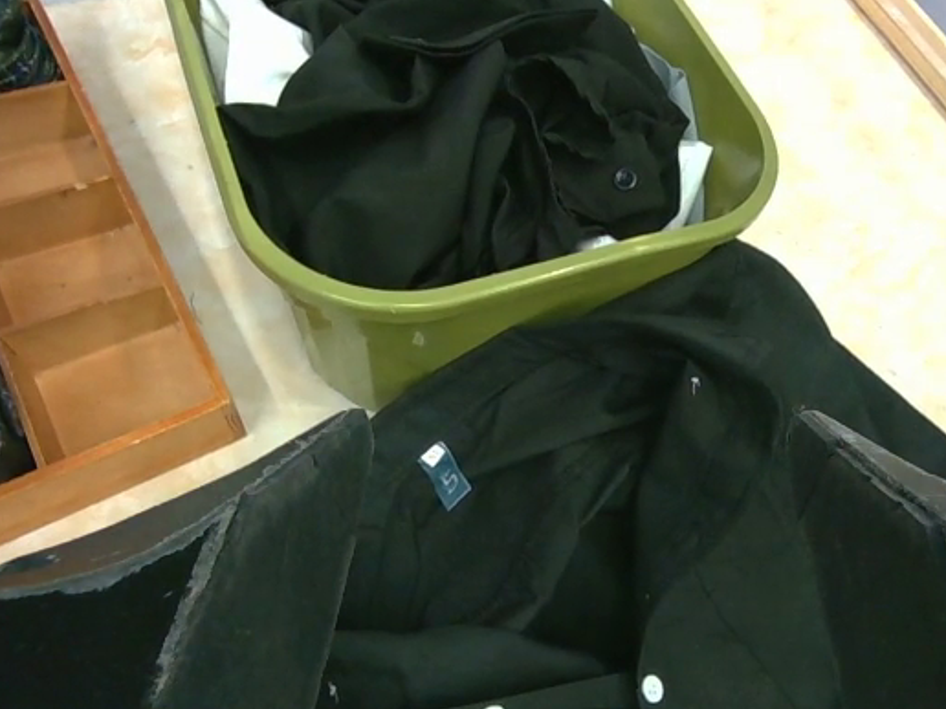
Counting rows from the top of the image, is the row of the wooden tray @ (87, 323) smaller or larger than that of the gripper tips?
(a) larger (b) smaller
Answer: b
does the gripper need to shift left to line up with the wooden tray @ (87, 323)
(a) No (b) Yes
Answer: b
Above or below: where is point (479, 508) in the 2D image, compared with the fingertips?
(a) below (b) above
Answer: a
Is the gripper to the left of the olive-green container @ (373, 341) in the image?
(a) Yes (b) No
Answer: b
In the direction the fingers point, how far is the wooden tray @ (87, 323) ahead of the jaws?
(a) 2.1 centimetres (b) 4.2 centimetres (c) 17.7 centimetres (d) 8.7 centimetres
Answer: c
